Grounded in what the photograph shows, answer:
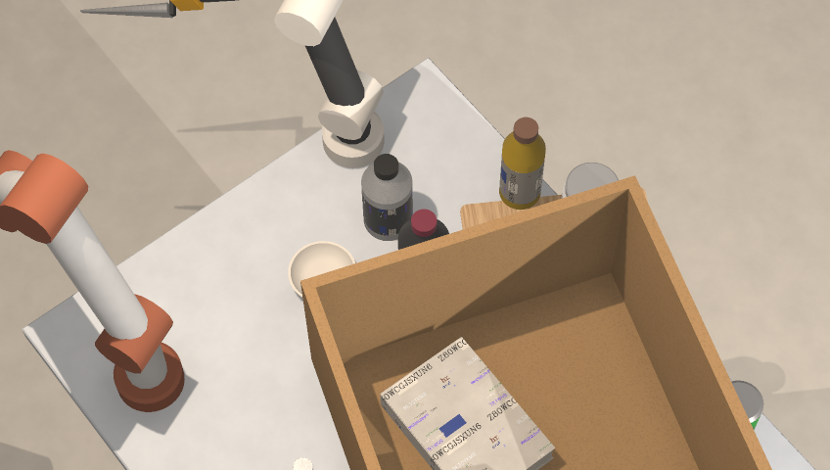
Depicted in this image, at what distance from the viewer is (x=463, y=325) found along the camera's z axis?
7.209 feet

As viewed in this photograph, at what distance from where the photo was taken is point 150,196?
3273mm

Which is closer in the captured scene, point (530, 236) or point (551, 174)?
point (530, 236)

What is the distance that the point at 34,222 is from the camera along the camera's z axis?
1788 millimetres

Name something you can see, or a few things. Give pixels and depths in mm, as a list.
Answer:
- book [464,416]: 2105 mm

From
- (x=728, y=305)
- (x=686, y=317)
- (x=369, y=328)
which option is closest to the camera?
(x=686, y=317)

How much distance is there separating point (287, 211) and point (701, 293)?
1130mm

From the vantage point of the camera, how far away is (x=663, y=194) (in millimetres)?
3269

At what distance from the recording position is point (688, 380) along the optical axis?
80.20 inches

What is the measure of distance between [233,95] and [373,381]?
1.32m

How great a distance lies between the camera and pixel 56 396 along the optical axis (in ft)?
10.15

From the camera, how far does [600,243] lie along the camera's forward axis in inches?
84.26

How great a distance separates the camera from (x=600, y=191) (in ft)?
6.68

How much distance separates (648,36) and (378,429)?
4.949 ft

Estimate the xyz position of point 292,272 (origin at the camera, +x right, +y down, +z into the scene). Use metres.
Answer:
(-0.152, 0.047, 2.219)

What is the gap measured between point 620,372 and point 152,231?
1.30 meters

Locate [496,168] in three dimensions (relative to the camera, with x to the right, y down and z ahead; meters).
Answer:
(0.105, -0.085, 2.304)

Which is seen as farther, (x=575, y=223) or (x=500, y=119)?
(x=500, y=119)
